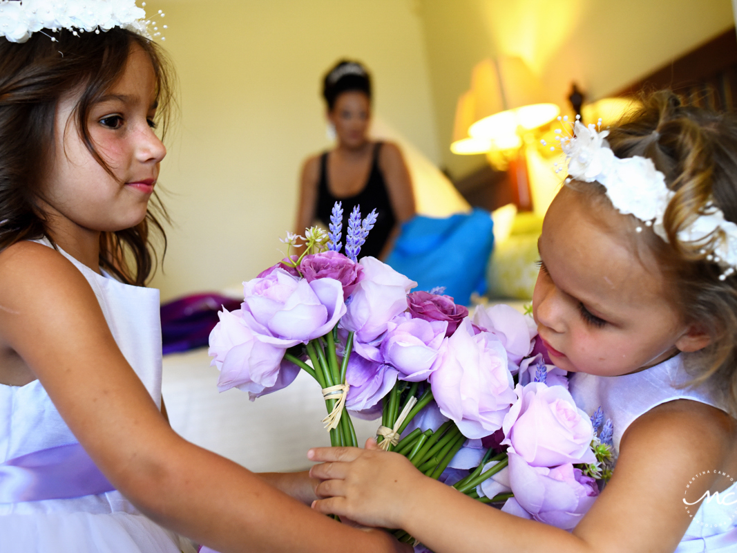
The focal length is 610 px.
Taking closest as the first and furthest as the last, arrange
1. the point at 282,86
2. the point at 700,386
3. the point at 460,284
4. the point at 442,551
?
1. the point at 442,551
2. the point at 700,386
3. the point at 460,284
4. the point at 282,86

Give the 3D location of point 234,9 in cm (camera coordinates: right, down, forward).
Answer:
(-104, -208, 472)

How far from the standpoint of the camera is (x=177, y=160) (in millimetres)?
4539

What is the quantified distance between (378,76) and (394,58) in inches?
7.7

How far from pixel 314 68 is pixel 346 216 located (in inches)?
82.1

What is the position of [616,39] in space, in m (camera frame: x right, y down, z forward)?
(0.99, -0.94, 2.44)

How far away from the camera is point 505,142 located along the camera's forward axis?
3175mm

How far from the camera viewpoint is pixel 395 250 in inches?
97.0

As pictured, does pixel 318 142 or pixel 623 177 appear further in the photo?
pixel 318 142

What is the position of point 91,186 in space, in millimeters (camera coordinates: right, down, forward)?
(-382, -124, 833)

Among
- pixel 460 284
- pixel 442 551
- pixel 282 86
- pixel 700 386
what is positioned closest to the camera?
pixel 442 551

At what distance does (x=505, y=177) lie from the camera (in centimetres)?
351

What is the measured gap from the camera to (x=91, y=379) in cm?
59

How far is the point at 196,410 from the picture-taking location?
174cm

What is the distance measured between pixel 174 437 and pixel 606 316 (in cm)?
48

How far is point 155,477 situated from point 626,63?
2405 mm

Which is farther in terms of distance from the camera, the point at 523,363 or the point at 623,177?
the point at 523,363

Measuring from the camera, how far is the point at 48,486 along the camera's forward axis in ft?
2.48

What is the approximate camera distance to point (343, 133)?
310 centimetres

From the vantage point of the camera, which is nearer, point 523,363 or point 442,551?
point 442,551

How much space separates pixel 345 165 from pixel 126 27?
2.30 m

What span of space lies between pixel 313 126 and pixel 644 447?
4.36 metres

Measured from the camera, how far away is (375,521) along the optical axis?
2.03ft
